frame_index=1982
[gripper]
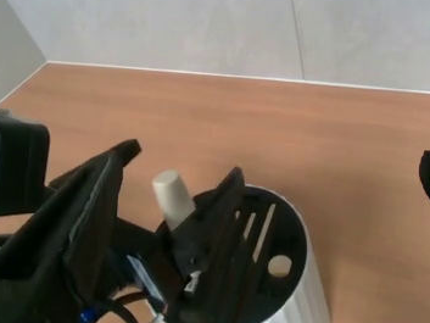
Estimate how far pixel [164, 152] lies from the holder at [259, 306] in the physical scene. 0.525 m.
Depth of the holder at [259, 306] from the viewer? 0.303 m.
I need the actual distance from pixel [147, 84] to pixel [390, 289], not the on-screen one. 0.733 m.
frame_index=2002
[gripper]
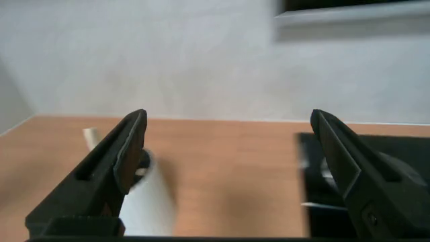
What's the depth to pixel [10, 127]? 1.052 m.
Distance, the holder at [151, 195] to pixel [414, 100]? 0.845 m.
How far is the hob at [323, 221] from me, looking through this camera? 0.506 m.
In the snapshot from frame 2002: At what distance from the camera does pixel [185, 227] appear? 0.536 m.
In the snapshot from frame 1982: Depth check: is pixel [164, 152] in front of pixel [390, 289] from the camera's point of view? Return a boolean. False
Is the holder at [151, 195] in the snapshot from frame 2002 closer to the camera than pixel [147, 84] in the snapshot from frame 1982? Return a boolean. True
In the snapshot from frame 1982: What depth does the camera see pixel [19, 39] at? 1.114 m.
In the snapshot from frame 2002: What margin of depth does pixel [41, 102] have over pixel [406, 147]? 0.466 m.
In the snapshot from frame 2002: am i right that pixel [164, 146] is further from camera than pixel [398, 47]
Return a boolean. True
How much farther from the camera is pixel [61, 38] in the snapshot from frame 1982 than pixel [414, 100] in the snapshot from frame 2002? 0.396 m.
